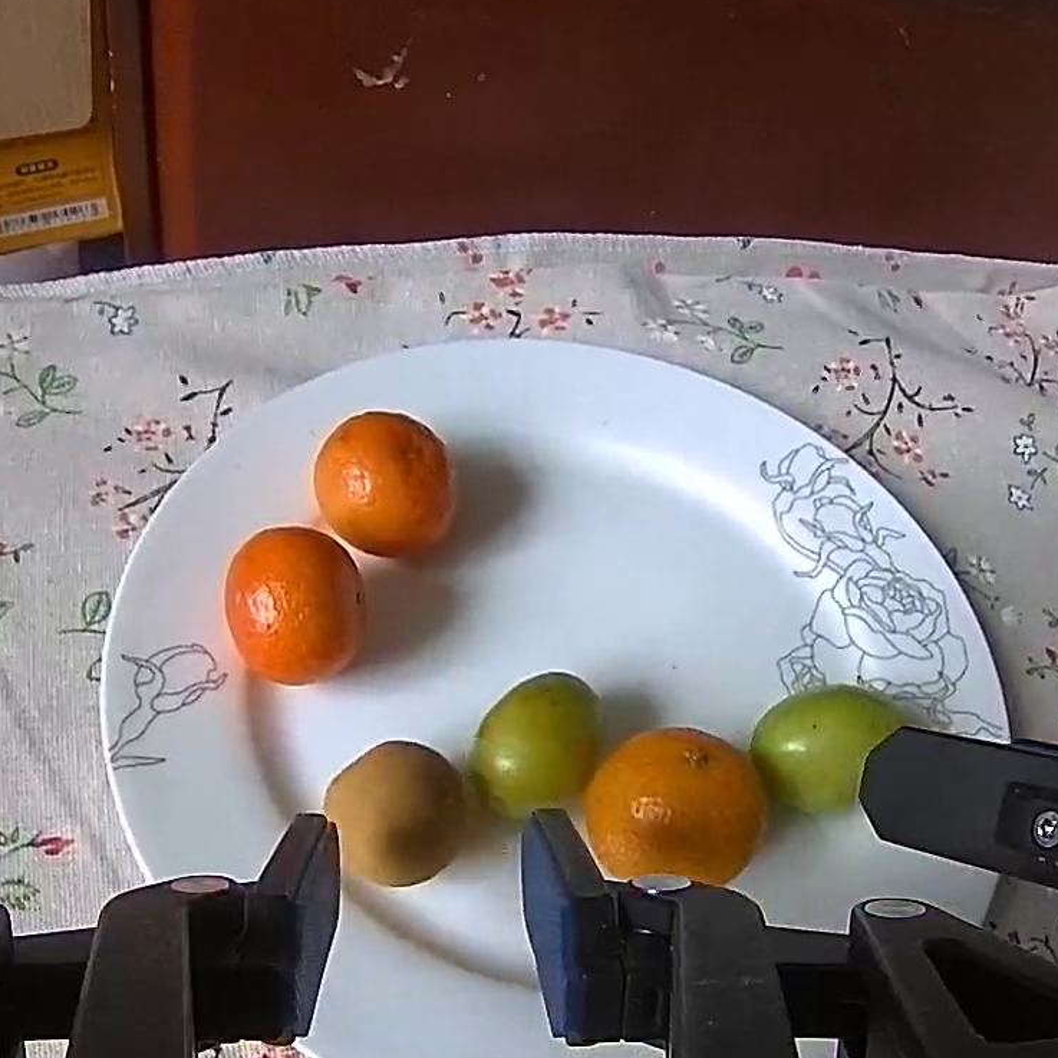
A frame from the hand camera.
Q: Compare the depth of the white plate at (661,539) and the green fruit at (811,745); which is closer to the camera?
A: Should be the green fruit.
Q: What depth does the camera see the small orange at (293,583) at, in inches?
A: It's roughly 8.4 inches from the lens.
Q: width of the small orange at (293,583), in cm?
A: It measures about 2.9 centimeters.
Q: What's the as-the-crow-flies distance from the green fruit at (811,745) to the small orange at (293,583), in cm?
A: Just about 11.0 centimeters.
